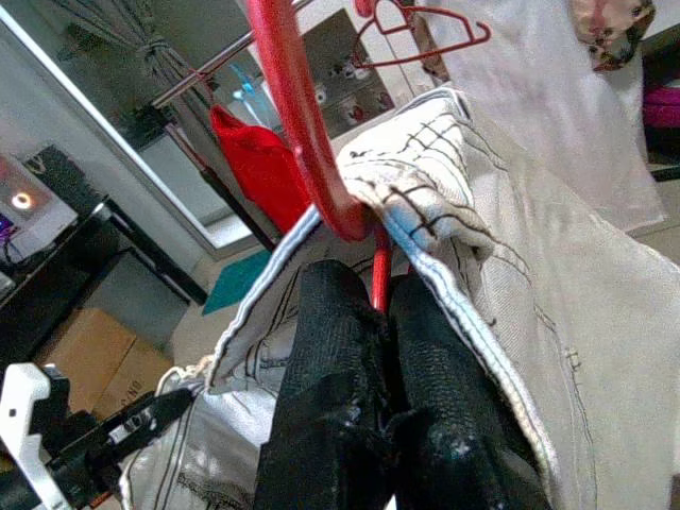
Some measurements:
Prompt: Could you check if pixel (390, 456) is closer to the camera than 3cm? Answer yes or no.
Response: No.

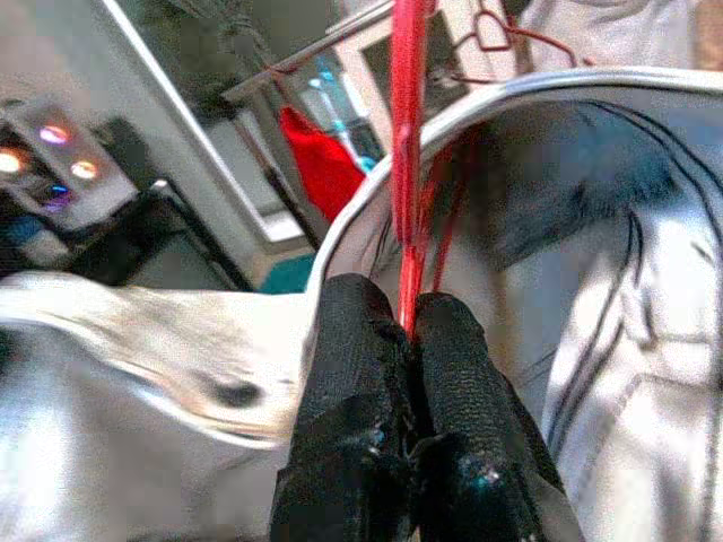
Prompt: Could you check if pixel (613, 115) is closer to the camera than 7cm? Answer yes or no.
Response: No.

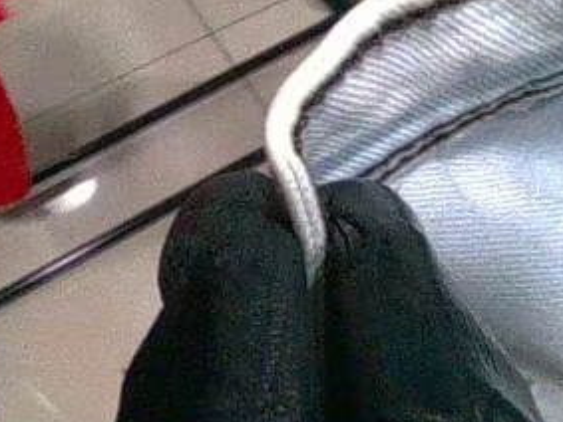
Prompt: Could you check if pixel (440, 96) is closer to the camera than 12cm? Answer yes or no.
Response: Yes.

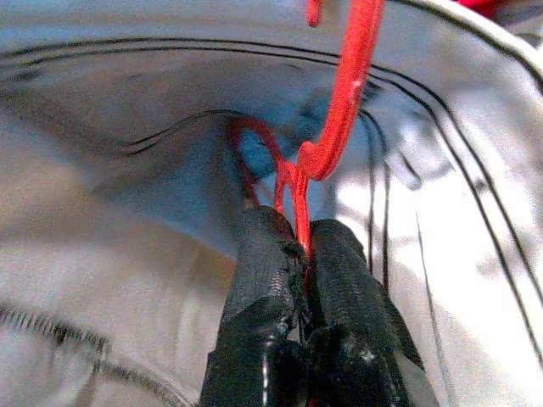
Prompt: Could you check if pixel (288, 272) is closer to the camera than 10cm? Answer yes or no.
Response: Yes.

